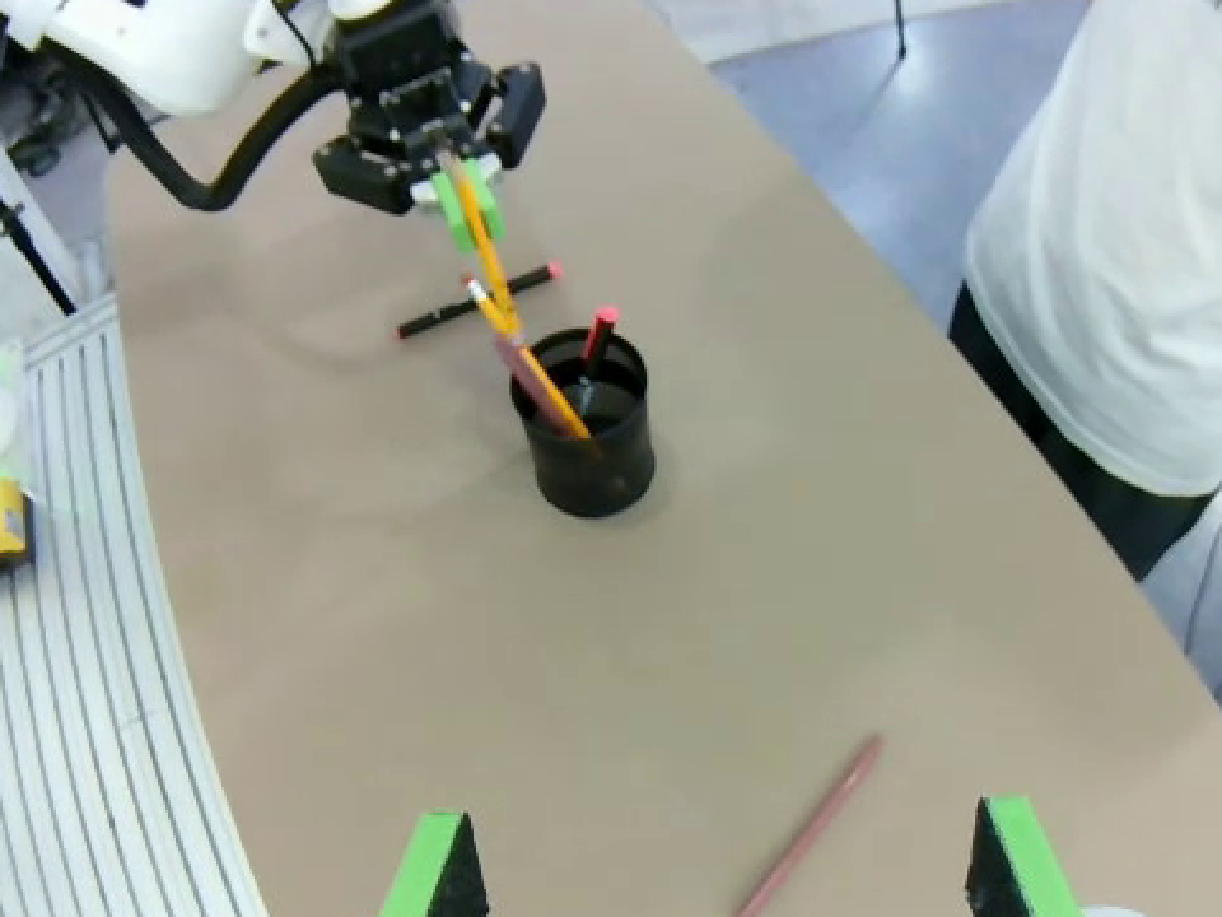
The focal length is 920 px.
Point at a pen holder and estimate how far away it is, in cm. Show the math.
Position in the image: (599, 477)
Edge pixels: (573, 329), (590, 514)
Size in pixels = √((590 − 573)² + (514 − 329)²) = 186 px
Physical size ≈ 12.0 cm
Distance = focal length × physical size ÷ size in pixels = 920 × 12.0 ÷ 186 = 59.4 cm
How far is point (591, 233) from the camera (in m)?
0.719
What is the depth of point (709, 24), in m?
2.361
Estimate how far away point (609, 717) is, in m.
0.554
